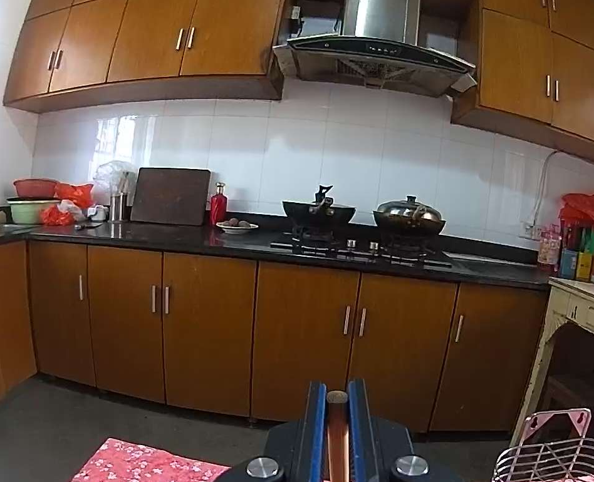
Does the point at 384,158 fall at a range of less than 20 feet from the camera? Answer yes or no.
yes
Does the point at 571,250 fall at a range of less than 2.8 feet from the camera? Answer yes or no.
no
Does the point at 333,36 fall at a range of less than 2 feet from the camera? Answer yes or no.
no
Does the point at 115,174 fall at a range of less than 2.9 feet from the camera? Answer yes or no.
no
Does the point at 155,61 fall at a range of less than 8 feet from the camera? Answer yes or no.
yes
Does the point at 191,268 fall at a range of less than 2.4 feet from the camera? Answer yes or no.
no
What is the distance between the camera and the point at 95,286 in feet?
4.8
